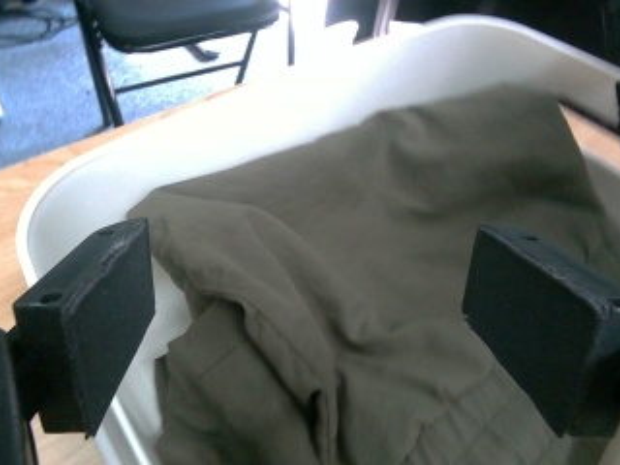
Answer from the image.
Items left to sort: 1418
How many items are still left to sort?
1418 items
What's the depth to pixel column 157, row 66? I need it in mm.
~1423 millimeters
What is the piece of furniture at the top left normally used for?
Sitting on
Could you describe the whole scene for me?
A crumpled piece of dark olive-grey fabric lies in a white container on a light wood-coloured surface, with two black gripper fingers on either side of the view. In the background there is a dark folding-style chair on a blue carpeted floor, and bright light comes in near the top.
From where this photo was taken, how far away is pixel column 427, row 264? I need it in mm.
~225 millimeters
For my depth test, please say which of pixel column 62, row 109 and the garment seen at column 403, row 194 is the farther object.
pixel column 62, row 109
Taking pixel column 512, row 123 as the reference, how far behind it is pixel column 165, row 53 in depth? I need it in mm.
~1248 millimeters
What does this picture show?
It shows a gripper's view of a rumpled dark olive-grey cloth inside a white container, with a chair in the background.
